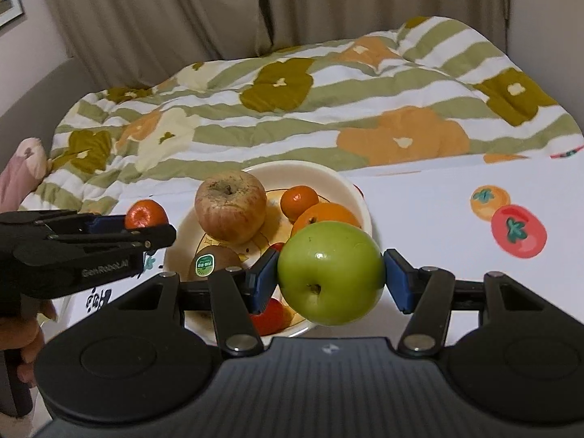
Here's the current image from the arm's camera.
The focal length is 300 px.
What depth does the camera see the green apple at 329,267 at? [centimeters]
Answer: 11.4
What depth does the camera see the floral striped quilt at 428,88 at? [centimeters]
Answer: 69.9
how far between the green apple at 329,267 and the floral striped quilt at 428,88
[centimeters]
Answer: 69.1
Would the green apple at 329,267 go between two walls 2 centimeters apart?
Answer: No
